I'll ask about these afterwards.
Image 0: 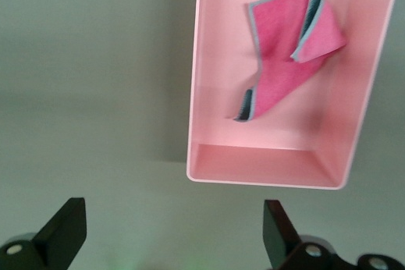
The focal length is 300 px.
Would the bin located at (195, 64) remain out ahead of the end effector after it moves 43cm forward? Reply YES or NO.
NO
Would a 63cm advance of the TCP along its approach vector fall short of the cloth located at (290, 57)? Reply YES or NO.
NO
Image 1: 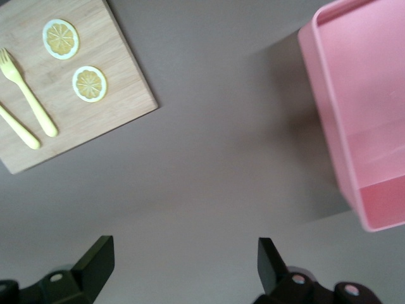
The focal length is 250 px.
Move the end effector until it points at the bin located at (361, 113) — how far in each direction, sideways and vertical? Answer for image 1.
27.5cm right and 9.7cm up
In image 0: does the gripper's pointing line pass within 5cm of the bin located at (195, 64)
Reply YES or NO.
NO
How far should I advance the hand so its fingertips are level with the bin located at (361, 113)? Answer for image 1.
Around 25.2cm
